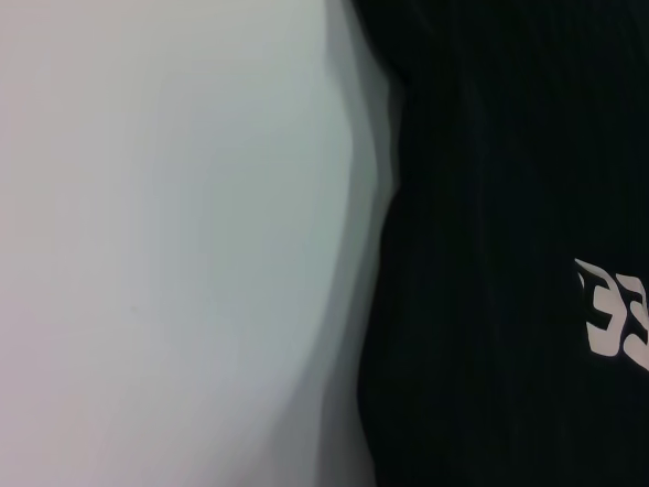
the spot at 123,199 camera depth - 19 cm.
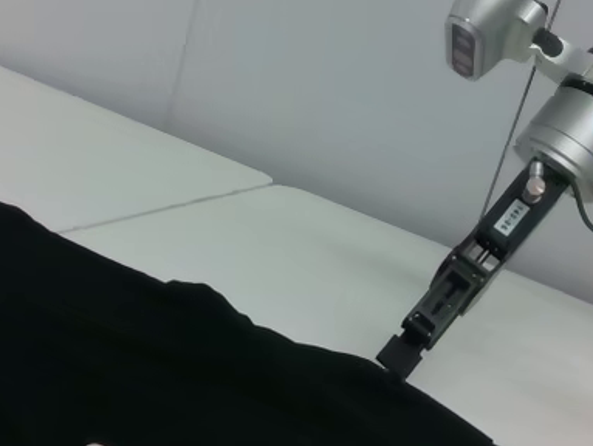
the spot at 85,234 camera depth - 68 cm.
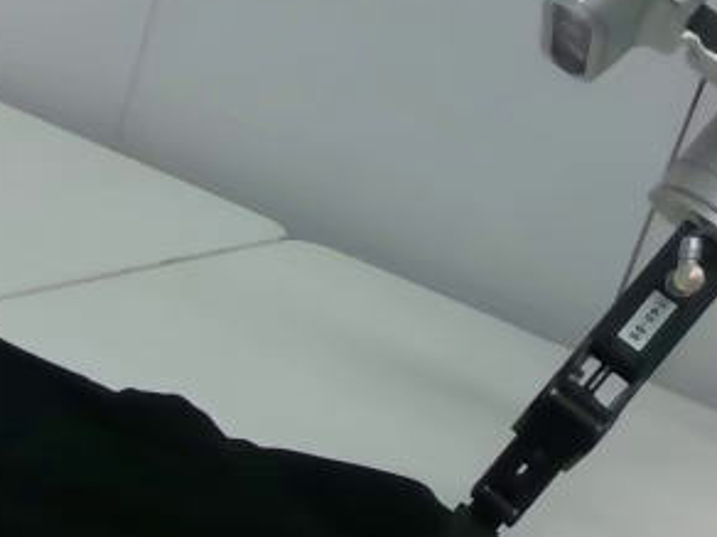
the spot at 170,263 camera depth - 85 cm.
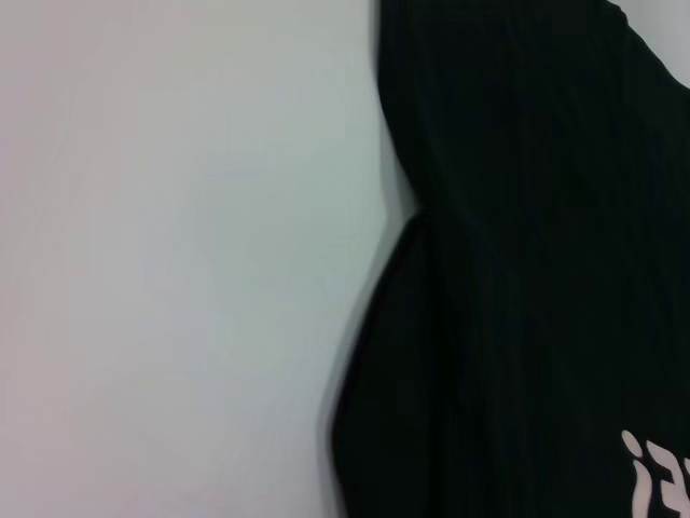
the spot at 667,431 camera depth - 34 cm.
